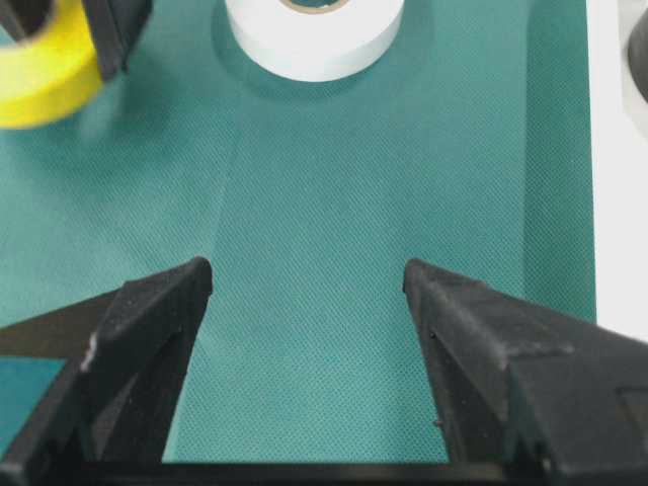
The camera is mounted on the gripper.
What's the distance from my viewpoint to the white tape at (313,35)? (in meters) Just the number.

0.261

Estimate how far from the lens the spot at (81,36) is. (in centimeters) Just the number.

21.7

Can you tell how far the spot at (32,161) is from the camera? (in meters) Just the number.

0.268

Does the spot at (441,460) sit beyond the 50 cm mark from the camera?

No

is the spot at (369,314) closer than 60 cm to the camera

Yes

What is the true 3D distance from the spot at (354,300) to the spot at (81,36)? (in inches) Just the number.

5.2

